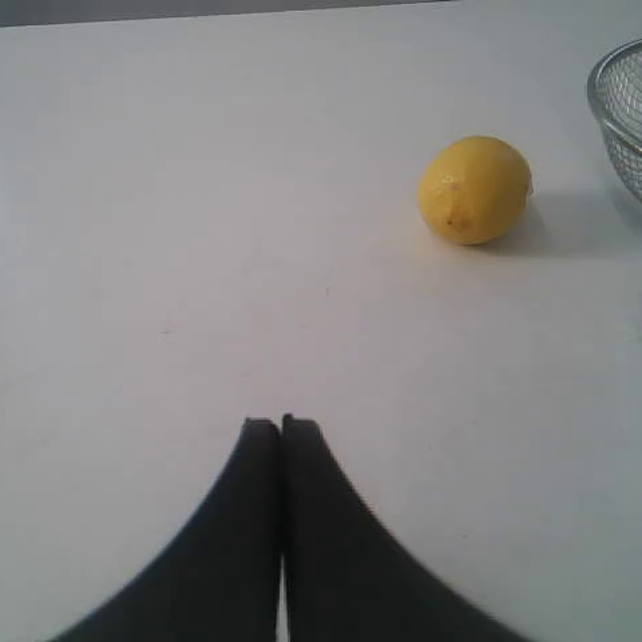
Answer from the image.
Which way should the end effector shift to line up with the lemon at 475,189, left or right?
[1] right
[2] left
1
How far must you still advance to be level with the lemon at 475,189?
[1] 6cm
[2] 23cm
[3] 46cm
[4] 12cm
2
